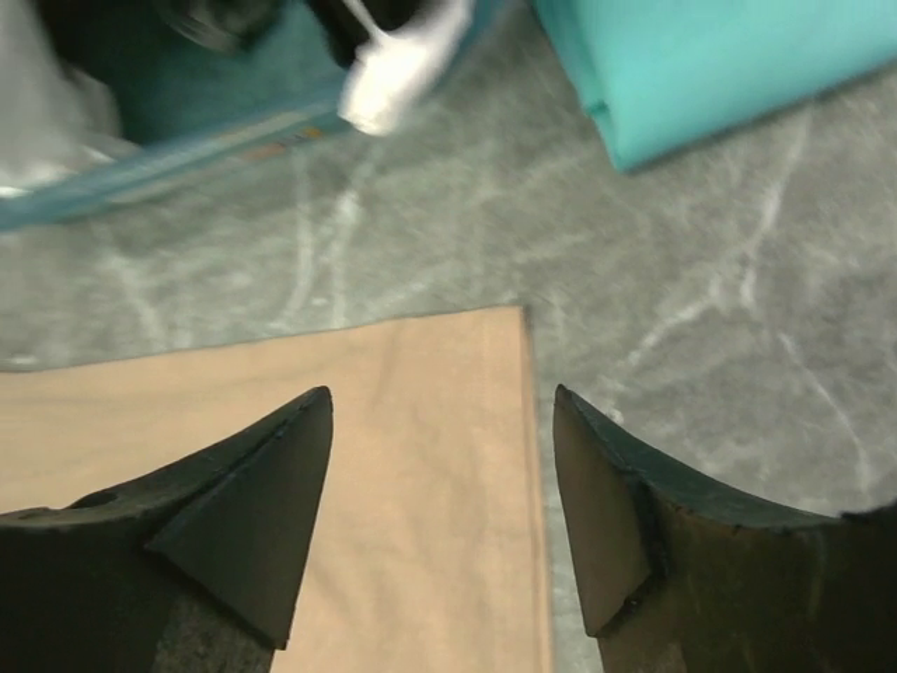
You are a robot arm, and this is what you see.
How far in front of the end effector tip, along its axis, is the folded teal t-shirt at [701, 56], in m? 0.173
left/right distance from the fingertips to the folded teal t-shirt at [701, 56]
(in m) Count left as positive. -0.113
